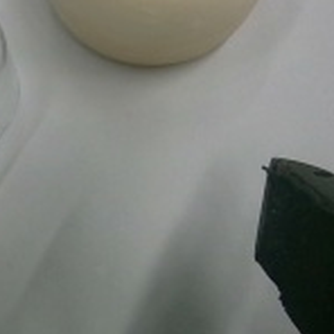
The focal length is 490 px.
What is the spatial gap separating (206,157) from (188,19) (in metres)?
0.039

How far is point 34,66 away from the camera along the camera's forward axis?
0.489ft

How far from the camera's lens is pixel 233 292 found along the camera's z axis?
130 millimetres

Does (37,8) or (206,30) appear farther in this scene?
(37,8)

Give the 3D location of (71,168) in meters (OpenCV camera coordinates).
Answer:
(-0.028, 0.000, 0.138)

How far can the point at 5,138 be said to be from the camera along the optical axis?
0.456ft

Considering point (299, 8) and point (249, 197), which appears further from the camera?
point (299, 8)

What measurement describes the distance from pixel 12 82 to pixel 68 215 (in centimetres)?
4.7

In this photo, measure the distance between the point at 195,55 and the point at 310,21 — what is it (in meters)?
0.042

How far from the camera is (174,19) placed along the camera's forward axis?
0.125 m

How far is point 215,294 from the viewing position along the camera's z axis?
13.0 centimetres

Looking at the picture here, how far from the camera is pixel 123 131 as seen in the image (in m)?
0.144

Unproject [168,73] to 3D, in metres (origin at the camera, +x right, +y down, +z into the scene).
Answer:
(0.000, -0.029, 0.153)

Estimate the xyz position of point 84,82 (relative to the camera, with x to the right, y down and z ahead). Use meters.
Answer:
(-0.025, -0.026, 0.149)

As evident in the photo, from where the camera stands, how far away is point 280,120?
15.1cm

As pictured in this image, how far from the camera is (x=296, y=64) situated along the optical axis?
0.159 meters

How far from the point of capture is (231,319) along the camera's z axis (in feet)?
0.419

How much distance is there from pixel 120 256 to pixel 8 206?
0.112ft

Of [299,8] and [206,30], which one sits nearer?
[206,30]

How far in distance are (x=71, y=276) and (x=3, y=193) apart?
0.031 metres

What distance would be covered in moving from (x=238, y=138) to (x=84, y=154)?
0.145ft
